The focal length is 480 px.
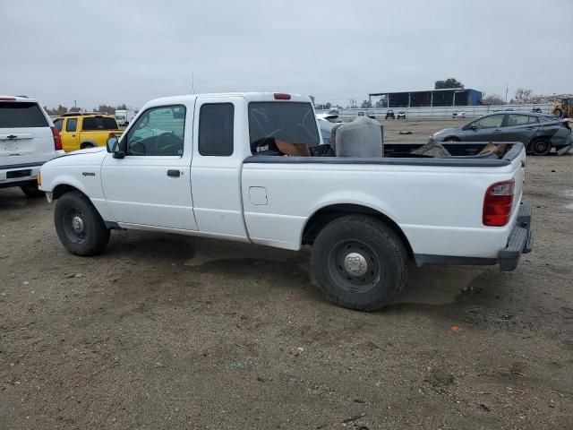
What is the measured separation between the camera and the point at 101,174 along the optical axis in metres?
5.52

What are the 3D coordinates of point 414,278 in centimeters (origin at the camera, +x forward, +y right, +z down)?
(504, 133, 66)

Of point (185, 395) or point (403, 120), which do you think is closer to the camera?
point (185, 395)

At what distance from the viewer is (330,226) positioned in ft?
13.9

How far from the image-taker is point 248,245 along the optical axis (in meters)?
6.31

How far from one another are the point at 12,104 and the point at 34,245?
358 cm

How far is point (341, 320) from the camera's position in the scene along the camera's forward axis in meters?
4.13

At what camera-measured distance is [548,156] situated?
51.3 feet

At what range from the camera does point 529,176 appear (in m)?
11.6

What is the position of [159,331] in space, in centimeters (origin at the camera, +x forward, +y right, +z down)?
(401, -105, 96)

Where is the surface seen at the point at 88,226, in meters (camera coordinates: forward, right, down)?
(5.81, -2.38, 0.13)

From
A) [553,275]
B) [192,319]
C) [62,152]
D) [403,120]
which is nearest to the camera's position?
[192,319]

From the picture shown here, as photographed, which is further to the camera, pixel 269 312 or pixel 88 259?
pixel 88 259

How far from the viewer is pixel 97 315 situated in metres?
4.31

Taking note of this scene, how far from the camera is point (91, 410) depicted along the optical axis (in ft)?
9.78

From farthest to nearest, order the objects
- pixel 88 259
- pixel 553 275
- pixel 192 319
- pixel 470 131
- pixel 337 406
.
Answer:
1. pixel 470 131
2. pixel 88 259
3. pixel 553 275
4. pixel 192 319
5. pixel 337 406

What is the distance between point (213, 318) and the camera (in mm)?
4234

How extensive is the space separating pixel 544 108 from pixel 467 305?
5551 cm

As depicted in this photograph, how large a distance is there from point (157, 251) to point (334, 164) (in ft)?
10.2

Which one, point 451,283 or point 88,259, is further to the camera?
point 88,259

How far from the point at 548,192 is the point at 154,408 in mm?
9068

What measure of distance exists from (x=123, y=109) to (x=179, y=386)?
57.1 metres

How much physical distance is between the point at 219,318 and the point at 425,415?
198 cm
